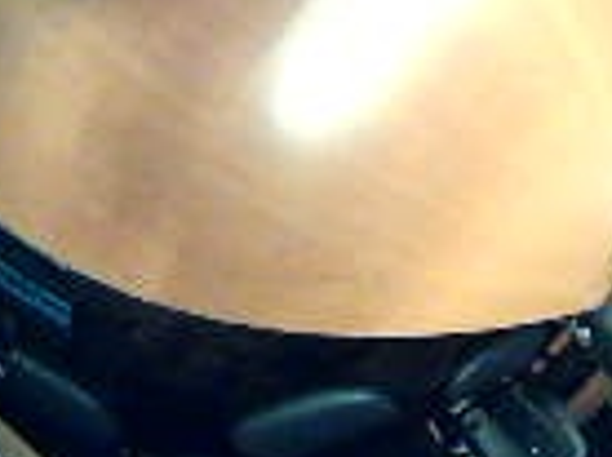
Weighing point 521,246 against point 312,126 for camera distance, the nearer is point 312,126.
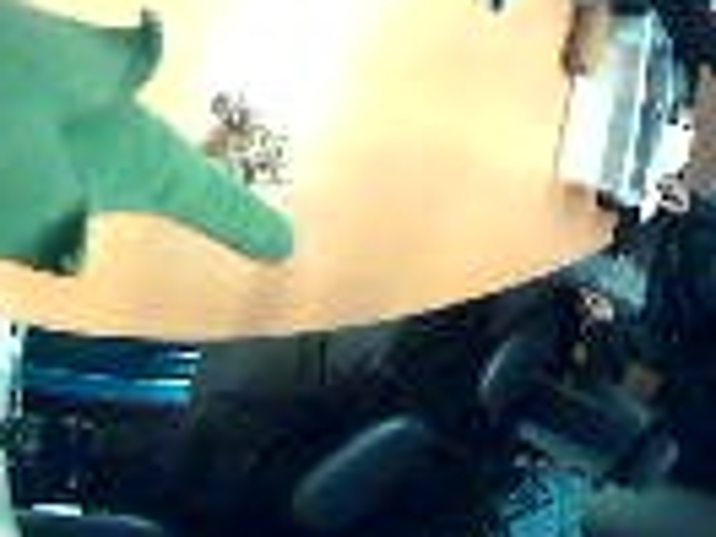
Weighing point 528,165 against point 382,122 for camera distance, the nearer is point 382,122.
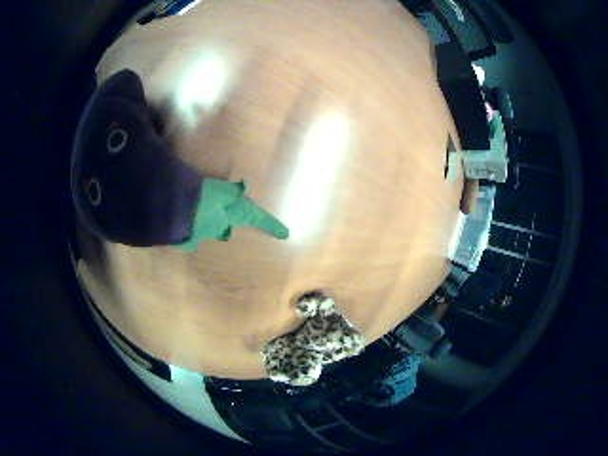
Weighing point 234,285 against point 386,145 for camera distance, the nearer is point 234,285.
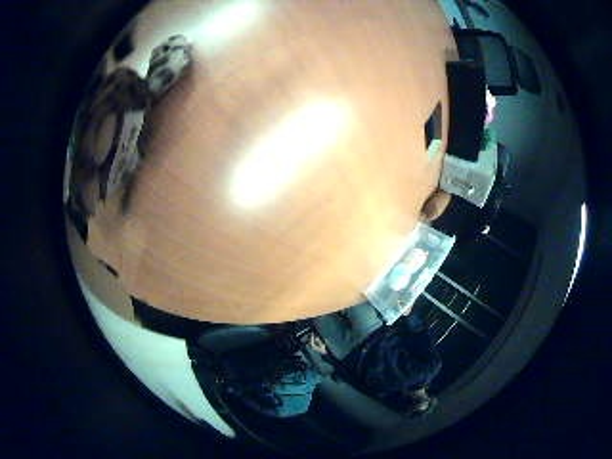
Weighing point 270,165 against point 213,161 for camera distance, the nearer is point 213,161.
